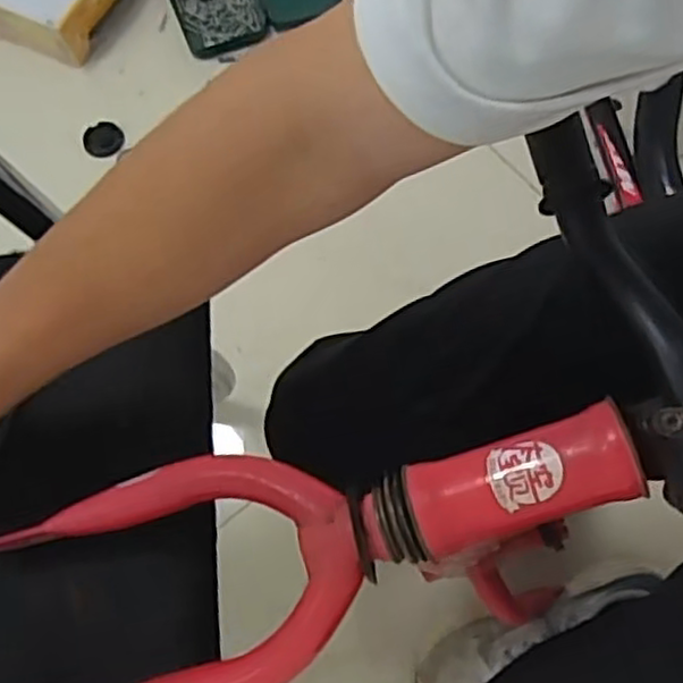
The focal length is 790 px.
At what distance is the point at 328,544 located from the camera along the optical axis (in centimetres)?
38.1

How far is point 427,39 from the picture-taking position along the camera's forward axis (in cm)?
23.9

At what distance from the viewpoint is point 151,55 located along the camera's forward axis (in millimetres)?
1149

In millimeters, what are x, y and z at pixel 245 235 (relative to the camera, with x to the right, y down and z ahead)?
(-38, -43, 318)

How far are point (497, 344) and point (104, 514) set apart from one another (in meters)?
0.23

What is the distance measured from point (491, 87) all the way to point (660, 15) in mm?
51

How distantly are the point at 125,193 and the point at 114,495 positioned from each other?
0.18m

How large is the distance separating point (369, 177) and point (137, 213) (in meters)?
0.09

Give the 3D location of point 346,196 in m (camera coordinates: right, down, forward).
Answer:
(0.002, -0.058, 0.310)

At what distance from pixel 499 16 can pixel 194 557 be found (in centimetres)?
34.0

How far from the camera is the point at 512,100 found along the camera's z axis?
246 millimetres

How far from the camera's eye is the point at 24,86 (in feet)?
3.57

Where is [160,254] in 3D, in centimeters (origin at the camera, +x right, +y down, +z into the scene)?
(-7.2, -3.5, 31.8)

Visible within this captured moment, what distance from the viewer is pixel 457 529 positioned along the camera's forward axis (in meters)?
0.36

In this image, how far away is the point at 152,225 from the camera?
31.2cm

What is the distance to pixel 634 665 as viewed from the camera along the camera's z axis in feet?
1.25

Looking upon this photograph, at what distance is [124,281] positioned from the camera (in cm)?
32.6
